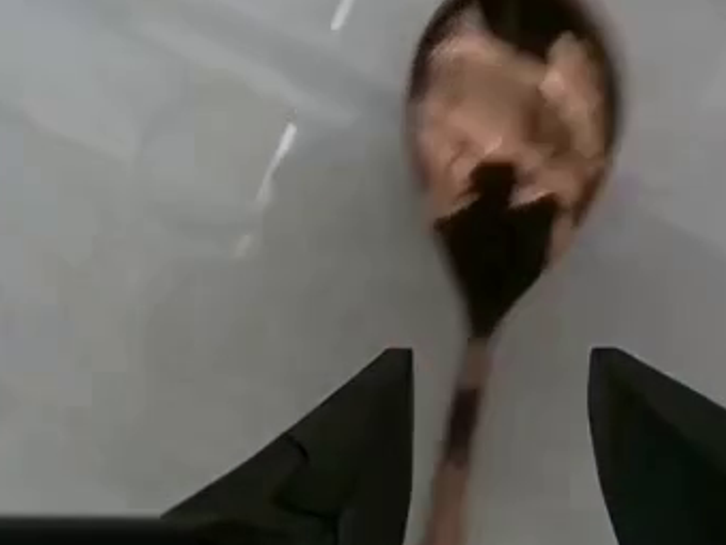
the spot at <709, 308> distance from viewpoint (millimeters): 119
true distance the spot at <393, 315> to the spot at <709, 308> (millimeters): 57
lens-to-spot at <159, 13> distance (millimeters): 119
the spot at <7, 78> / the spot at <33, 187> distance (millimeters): 19
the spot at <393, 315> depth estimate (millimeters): 122
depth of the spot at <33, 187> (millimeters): 123
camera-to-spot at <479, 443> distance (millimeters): 124
